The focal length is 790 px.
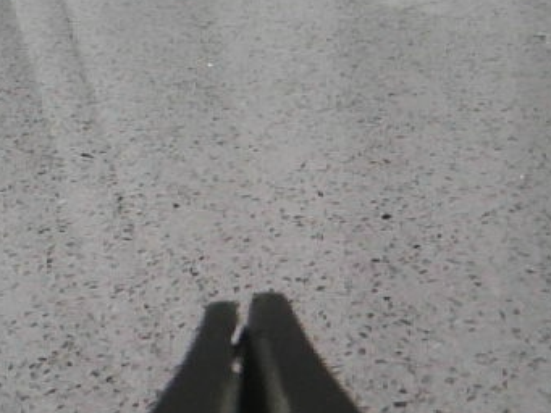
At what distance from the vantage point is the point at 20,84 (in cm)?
38.6

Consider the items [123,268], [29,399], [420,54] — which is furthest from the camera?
[420,54]

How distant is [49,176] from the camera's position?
30.8 cm

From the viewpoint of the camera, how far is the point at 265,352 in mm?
98

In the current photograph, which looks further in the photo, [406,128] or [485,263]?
[406,128]

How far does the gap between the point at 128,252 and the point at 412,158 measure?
11.4cm

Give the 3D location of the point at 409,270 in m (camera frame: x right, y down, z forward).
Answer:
(0.041, 0.019, 0.249)

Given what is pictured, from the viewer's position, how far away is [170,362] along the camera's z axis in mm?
221

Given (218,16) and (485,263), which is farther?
(218,16)

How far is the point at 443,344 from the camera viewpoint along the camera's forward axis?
0.725ft

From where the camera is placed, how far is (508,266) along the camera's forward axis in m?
0.247

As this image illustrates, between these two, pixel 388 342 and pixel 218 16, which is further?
pixel 218 16

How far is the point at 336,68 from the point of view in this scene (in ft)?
1.245

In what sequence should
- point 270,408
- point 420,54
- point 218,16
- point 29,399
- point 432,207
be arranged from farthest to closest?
point 218,16
point 420,54
point 432,207
point 29,399
point 270,408

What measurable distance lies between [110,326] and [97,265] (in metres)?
0.031

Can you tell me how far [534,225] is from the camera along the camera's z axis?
264 mm

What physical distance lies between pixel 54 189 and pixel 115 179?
0.91 inches

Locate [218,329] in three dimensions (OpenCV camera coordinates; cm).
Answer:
(-0.7, 1.6, 10.5)

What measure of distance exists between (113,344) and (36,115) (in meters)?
0.163

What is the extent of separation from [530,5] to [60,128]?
261 millimetres

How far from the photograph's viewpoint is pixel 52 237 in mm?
273

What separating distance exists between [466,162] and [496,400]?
117mm

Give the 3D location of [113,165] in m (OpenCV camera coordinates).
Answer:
(-0.064, -0.016, 0.313)
